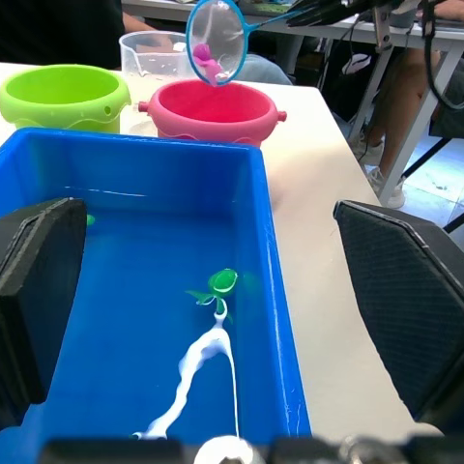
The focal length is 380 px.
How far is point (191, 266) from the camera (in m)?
0.28
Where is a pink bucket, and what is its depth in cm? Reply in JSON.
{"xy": [195, 110], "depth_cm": 39.1}
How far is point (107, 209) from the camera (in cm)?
33.4
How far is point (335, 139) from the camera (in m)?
0.51
